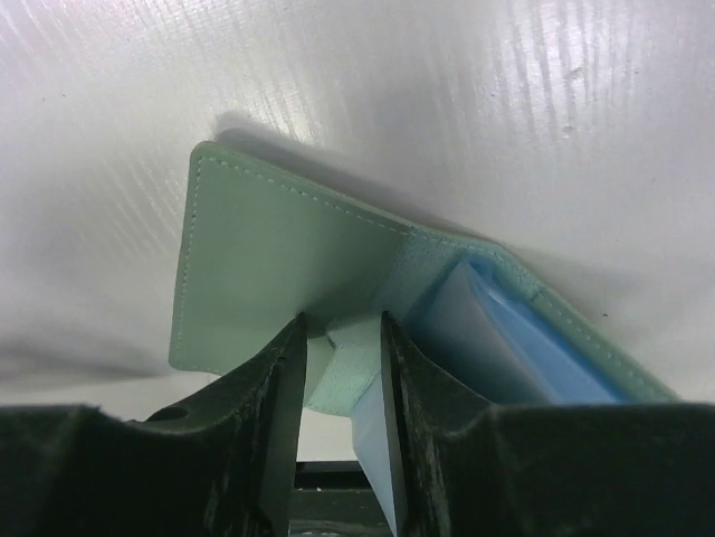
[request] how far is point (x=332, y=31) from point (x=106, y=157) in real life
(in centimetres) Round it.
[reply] Estimated: 7 cm.
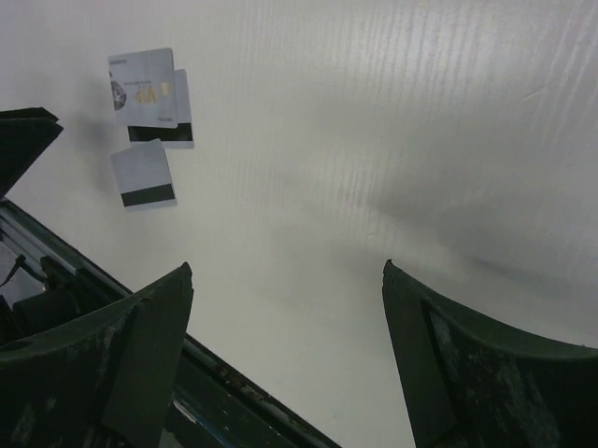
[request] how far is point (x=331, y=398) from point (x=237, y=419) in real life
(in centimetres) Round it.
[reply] Estimated: 12 cm.
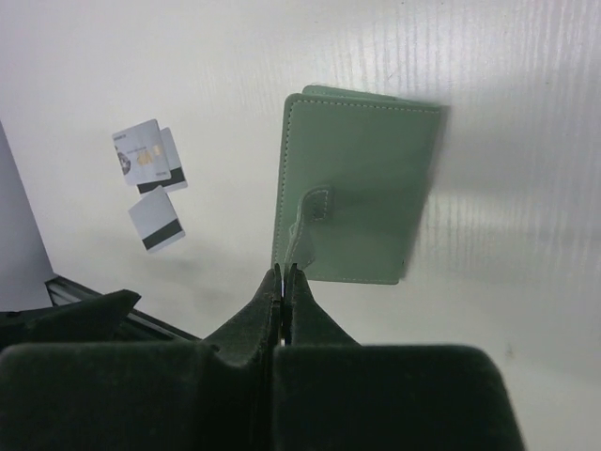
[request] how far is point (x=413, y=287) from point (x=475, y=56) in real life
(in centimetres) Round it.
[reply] Estimated: 13 cm.
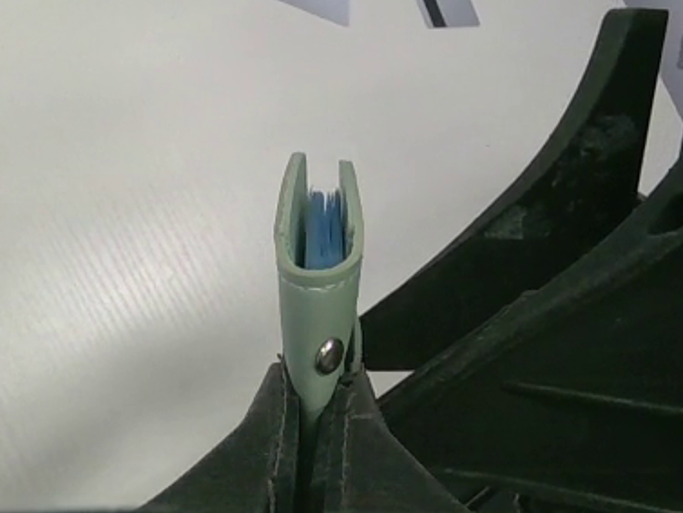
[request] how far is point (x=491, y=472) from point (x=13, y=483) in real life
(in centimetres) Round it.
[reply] Estimated: 23 cm.
